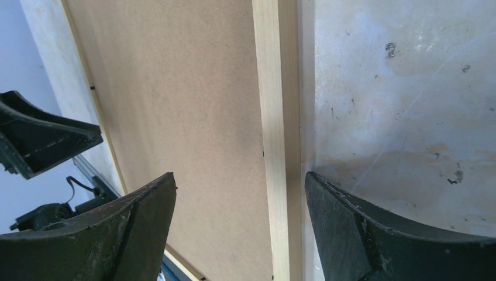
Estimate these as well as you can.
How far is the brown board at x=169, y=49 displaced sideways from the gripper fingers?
6.1 cm left

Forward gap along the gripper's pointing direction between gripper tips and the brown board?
11.4 cm

